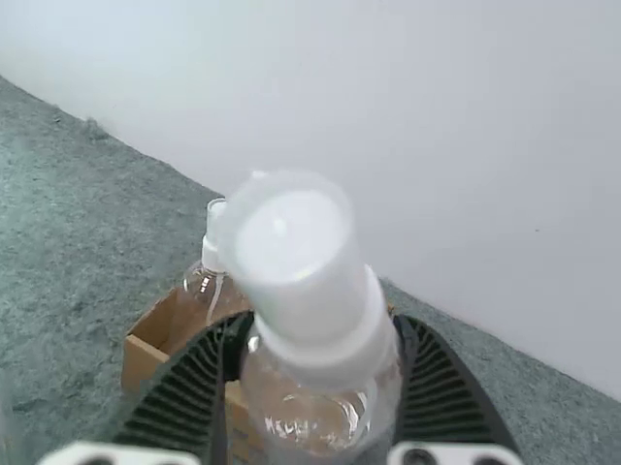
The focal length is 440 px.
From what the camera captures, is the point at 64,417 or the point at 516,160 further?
the point at 516,160

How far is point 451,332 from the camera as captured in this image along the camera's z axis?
1.832 ft

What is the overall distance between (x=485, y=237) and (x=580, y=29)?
0.246 metres

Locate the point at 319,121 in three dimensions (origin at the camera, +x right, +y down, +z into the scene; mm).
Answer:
(0, -140, 545)

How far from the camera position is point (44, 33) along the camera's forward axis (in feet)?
2.005

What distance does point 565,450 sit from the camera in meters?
0.471

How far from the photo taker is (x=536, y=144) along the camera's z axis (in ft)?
1.597

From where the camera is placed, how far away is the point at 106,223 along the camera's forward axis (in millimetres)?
492

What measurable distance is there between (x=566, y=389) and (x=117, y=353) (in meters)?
0.516

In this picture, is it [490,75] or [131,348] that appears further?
[490,75]

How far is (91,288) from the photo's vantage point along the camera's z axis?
1.381ft

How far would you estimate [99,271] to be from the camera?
43.8cm

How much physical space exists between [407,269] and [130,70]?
46.7 cm

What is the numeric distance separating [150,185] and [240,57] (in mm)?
200

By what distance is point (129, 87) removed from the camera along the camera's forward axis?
609 millimetres

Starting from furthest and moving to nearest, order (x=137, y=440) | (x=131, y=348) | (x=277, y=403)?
(x=131, y=348), (x=277, y=403), (x=137, y=440)

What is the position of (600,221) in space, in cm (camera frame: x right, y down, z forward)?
(32.1, -1.4, 50.2)
